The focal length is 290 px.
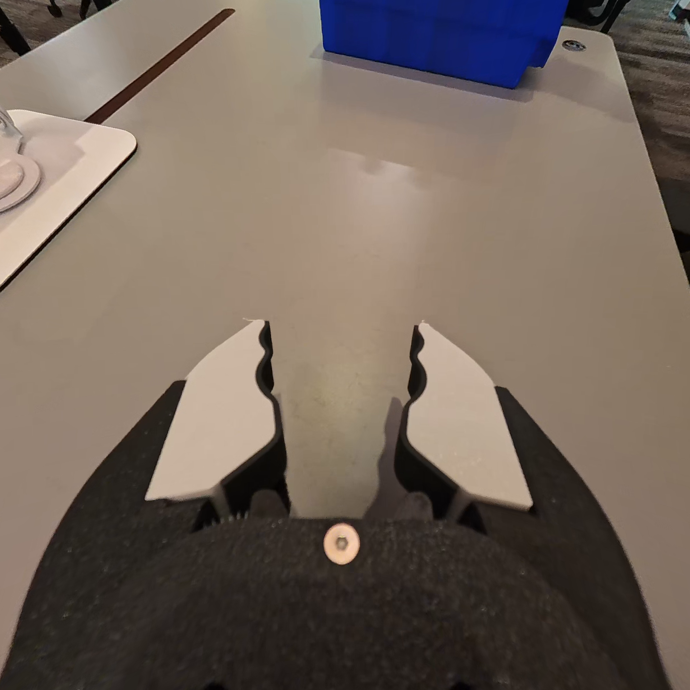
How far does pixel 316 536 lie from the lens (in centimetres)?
5.0

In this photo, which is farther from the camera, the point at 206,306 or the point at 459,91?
the point at 459,91

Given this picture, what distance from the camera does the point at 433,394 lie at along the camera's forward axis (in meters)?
0.086

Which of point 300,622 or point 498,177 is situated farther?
point 498,177

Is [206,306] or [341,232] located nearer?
[206,306]

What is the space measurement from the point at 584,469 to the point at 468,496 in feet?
0.554

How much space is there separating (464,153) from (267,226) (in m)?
0.229

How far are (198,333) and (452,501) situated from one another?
19.4 centimetres

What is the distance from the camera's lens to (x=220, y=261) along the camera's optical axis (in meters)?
0.233

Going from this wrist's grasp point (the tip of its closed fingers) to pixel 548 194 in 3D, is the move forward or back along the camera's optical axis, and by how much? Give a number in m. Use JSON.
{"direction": "forward", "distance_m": 0.142}

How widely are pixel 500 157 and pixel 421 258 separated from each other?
0.177 meters

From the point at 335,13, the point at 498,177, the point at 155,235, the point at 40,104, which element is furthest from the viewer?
the point at 335,13

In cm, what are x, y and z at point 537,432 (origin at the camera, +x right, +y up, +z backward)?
(5.0, -2.3, -7.5)

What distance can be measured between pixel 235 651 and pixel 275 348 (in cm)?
17.1

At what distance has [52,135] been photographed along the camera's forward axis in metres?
0.289

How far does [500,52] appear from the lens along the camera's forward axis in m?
0.347

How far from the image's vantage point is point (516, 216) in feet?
0.884

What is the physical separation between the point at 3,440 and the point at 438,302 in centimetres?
29.0

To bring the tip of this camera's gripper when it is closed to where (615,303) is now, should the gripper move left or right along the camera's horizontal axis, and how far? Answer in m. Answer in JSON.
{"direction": "right", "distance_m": 0.216}

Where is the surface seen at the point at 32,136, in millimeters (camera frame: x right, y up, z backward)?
(-309, 207, -287)

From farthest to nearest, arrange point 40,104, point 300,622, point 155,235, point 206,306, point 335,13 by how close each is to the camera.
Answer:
point 335,13, point 40,104, point 155,235, point 206,306, point 300,622

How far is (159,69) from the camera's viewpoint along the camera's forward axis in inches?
14.23

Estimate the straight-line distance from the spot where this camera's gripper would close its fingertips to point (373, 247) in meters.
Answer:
0.129

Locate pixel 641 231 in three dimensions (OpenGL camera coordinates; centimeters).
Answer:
(27.4, 10.5, -26.8)

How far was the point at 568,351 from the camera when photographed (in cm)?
20.9

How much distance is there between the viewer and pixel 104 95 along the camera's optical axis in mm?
331

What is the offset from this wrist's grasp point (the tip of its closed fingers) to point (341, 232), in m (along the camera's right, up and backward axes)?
(-0.002, 0.088, -0.109)
